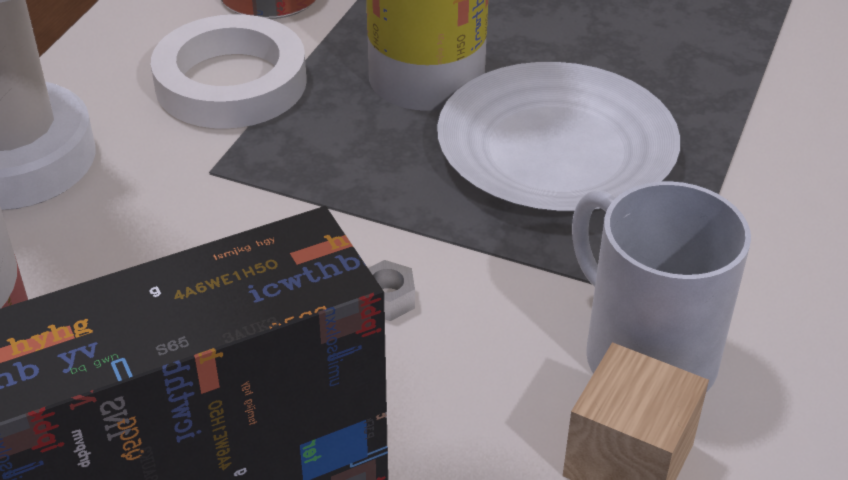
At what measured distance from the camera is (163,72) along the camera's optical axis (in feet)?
2.960

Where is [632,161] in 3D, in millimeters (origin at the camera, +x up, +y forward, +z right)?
(54, 856, 144)

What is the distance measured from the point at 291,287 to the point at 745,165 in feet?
1.561

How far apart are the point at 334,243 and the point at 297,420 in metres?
0.075

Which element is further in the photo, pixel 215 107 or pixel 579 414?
pixel 215 107

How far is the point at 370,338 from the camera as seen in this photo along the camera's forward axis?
0.503m

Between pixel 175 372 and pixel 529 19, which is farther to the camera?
pixel 529 19

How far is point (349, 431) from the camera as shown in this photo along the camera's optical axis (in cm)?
53.5

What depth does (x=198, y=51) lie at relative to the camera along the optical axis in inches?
37.29

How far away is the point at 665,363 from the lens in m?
0.660

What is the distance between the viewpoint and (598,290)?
69.2cm

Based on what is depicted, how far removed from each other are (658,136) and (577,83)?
82 millimetres

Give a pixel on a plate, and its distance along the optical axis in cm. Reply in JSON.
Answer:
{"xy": [557, 134], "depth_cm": 88.4}

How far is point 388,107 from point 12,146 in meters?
0.265

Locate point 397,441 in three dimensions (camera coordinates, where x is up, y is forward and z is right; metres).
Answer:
(-0.112, 0.689, -0.015)

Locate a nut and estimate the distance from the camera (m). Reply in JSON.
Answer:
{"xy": [398, 282], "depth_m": 0.771}

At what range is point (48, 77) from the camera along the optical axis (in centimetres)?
94.2

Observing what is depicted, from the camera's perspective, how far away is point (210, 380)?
474 mm

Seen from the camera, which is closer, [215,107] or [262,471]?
[262,471]
